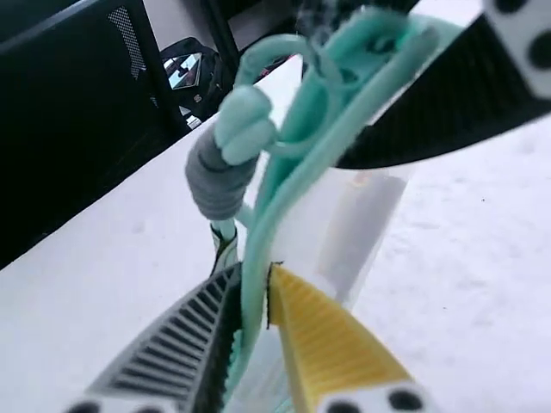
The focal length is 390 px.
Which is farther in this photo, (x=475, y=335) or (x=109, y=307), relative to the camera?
(x=109, y=307)

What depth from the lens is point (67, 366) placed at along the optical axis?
13.20 inches

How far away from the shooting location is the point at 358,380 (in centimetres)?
8.3

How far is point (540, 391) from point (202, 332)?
20.0cm

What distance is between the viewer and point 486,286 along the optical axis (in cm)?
25.5

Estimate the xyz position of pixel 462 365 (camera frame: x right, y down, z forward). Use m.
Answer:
(0.107, 0.093, 0.226)

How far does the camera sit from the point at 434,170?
34.3cm

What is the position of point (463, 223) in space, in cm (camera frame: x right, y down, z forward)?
(14.1, 1.4, 29.5)

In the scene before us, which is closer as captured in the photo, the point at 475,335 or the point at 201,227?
the point at 475,335

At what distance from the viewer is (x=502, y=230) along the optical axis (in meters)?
0.278

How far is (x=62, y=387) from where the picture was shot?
1.054 ft

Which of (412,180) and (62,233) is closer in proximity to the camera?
(412,180)

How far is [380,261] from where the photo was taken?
298 millimetres

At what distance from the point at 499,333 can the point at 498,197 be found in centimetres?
11.2

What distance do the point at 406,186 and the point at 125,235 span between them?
1.000 feet

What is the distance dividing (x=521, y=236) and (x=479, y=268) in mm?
37

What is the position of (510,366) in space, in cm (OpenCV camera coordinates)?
(13.0, 9.1, 21.7)

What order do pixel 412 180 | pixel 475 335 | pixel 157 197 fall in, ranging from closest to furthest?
pixel 475 335
pixel 412 180
pixel 157 197

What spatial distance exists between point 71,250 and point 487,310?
0.428m

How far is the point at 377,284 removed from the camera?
28.6cm

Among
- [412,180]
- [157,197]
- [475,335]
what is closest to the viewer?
[475,335]

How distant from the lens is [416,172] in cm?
34.6

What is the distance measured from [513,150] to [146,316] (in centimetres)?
34.2
